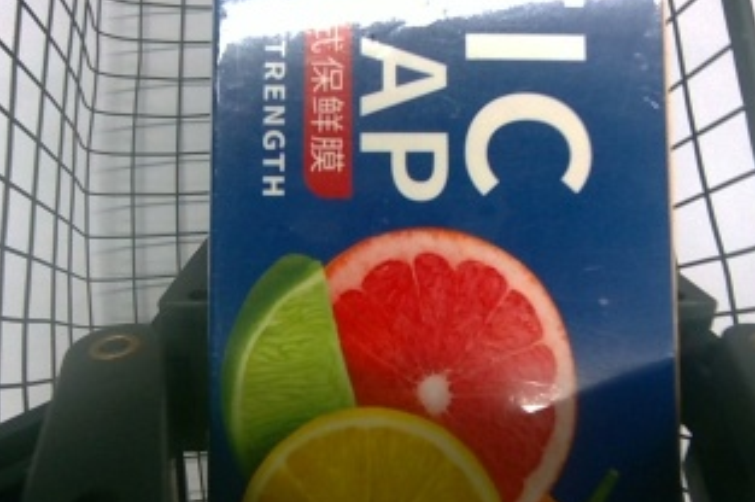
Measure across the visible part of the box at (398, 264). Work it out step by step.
Real span ≈ 6.2 cm
Endpoints: (211, 264), (671, 264)
Span in pixels = 671 - 211 = 460 px
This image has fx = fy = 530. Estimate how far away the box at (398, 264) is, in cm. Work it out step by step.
Distance = focal length × real span / span in pixels = 530 × 6.2 / 460 = 7.1 cm
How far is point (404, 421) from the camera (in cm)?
6.9
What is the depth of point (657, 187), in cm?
7.1
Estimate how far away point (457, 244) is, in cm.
7.1
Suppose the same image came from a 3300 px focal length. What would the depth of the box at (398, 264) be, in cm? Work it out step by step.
Distance = focal length × real span / span in pixels = 3300 × 6.2 / 460 = 44.5 cm
